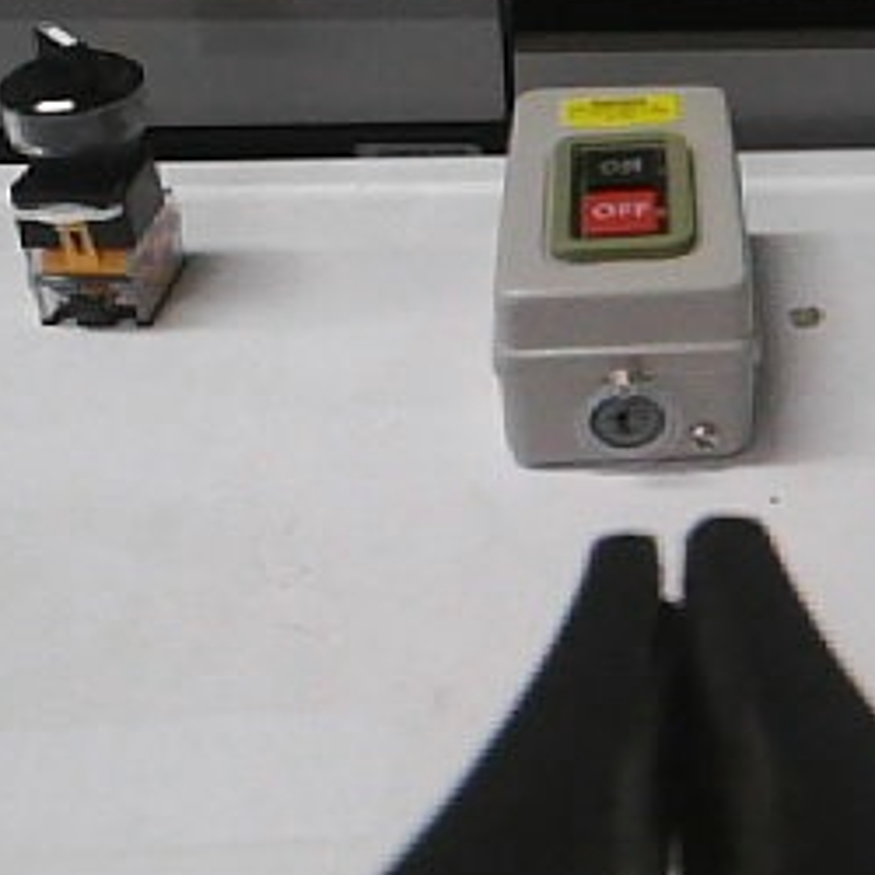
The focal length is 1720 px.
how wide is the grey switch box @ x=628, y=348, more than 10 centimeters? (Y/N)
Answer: N
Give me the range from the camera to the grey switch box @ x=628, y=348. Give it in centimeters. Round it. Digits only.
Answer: 38
